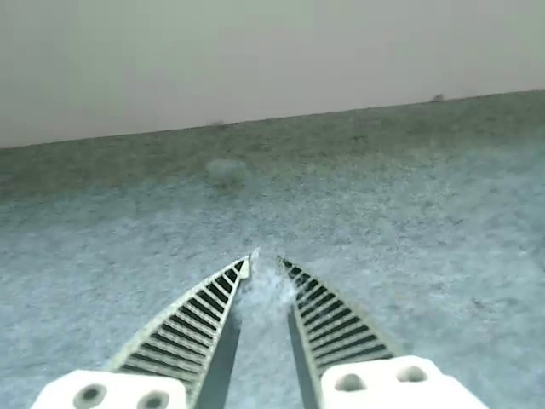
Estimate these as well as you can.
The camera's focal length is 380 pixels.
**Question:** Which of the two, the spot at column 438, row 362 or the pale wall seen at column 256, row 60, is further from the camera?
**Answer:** The pale wall seen at column 256, row 60 is more distant.

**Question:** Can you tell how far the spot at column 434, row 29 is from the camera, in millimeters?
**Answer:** Approximately 414 millimeters.

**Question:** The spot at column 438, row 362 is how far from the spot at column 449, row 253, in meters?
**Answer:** I get 0.088 meters.

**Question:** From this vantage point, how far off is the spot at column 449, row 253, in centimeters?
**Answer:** The depth is 27.8 centimeters.

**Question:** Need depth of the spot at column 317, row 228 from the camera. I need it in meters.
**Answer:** I'd estimate 0.311 meters.

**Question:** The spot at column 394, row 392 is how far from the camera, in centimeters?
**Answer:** 7.2 centimeters or so.

